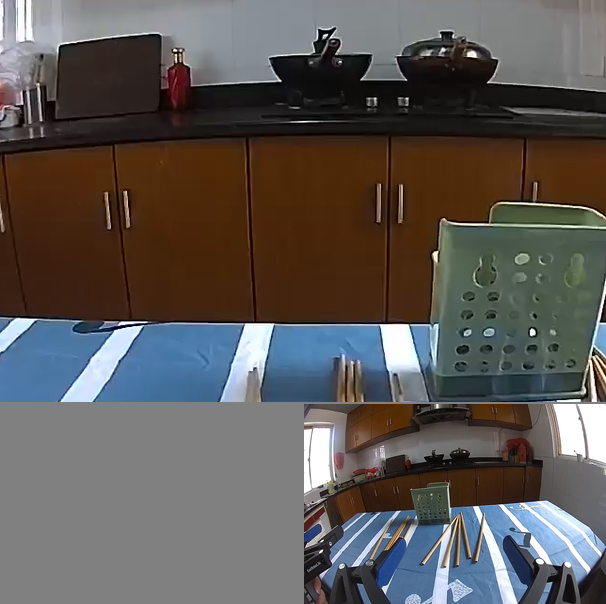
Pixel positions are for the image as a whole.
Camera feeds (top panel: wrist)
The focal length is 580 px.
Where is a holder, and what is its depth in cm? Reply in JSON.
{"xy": [515, 314], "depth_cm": 39.5}
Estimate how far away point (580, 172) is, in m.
1.475
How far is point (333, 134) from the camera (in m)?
1.449
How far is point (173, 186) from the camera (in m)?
1.489
